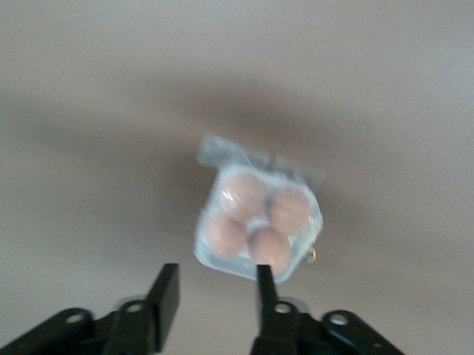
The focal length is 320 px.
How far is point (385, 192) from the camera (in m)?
0.35
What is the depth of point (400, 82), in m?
0.30
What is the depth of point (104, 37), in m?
0.27
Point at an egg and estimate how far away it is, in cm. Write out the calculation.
Pixel: (269, 246)
Edges: (250, 239), (289, 260)
Span in the image = sqrt((289 - 250)^2 + (260 - 239)^2) = 44 px
Physical span ≈ 4.4 cm
Distance = focal length * physical span / span in the image = 320 * 4.4 / 44 = 32.0 cm
